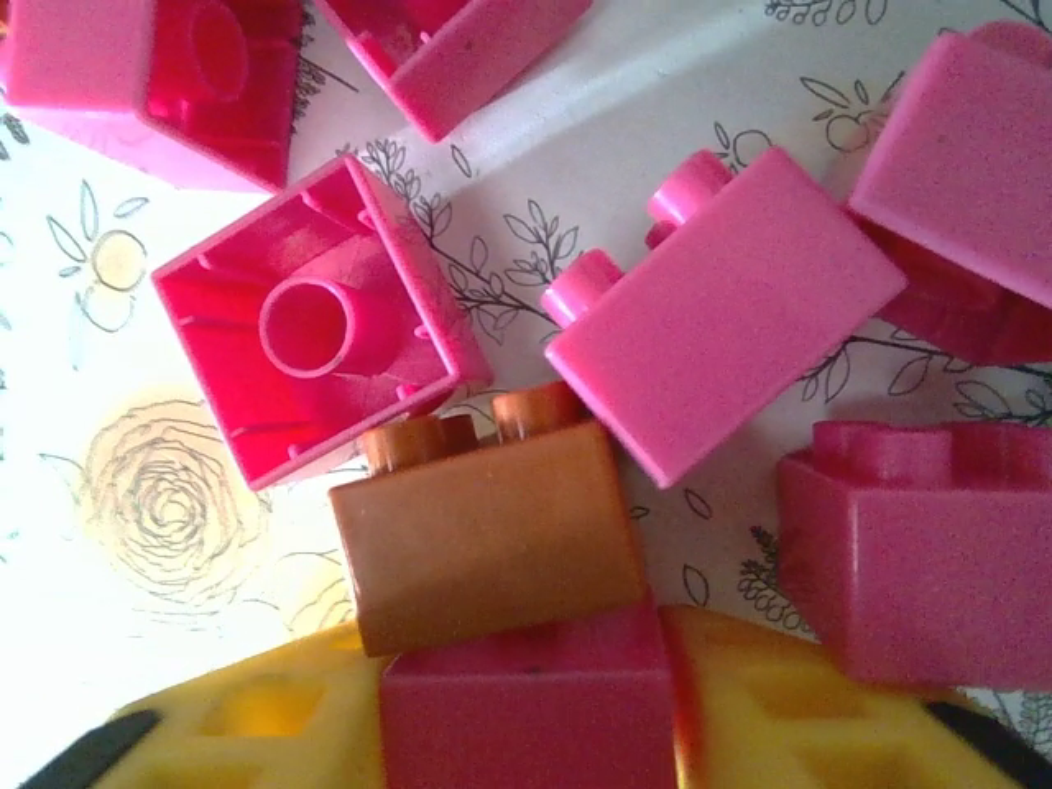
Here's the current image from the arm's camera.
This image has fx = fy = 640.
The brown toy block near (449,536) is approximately 1.2 inches in width.
